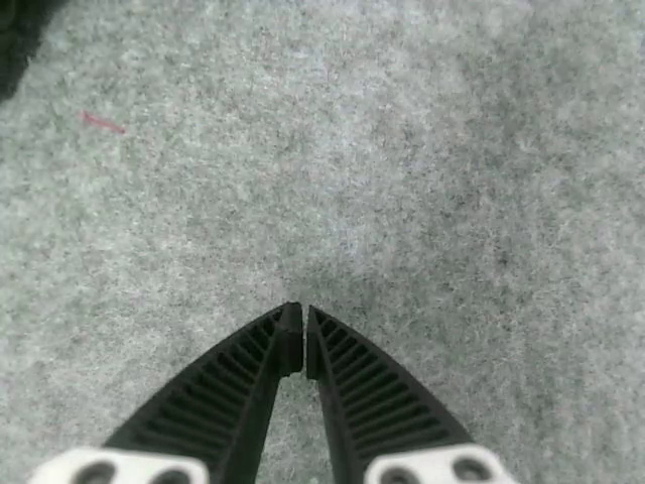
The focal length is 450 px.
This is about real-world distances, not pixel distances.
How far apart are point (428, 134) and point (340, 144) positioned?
2.8 centimetres

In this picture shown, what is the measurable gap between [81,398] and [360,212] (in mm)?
98

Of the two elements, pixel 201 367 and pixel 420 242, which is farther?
pixel 420 242

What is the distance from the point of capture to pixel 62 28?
145 mm

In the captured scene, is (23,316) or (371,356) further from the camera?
(23,316)

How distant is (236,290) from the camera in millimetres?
136

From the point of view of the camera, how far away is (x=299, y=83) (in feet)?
0.473

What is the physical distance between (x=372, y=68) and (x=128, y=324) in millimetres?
108

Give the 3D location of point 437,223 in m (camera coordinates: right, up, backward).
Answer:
(0.033, 0.006, -0.140)

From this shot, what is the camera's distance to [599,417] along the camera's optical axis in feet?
0.437

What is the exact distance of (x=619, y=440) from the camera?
0.132 m

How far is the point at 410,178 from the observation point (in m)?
0.141

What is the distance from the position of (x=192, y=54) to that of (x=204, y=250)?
6.3 centimetres

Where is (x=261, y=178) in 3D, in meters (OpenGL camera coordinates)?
(-0.022, 0.020, -0.140)

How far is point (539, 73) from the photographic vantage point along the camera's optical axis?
0.476ft

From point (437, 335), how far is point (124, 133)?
114 mm

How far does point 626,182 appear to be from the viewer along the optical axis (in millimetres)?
142

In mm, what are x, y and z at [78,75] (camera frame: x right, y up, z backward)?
(-80, 53, -143)

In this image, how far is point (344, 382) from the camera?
0.102m

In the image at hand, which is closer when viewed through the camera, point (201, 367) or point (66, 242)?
point (201, 367)
